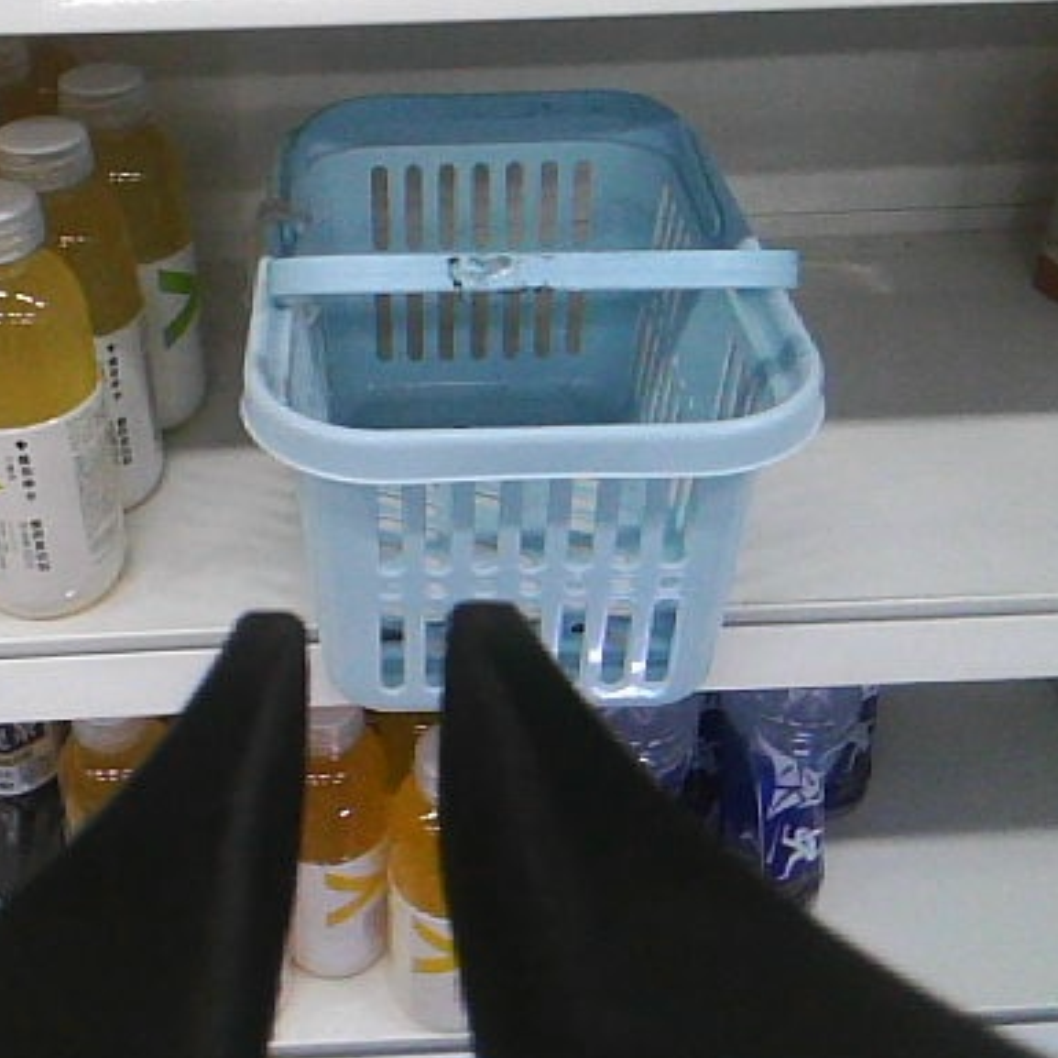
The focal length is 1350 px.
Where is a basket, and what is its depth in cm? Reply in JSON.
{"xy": [534, 432], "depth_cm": 43.1}
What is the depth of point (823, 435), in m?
0.68
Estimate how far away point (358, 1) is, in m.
0.42
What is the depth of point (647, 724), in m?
0.70
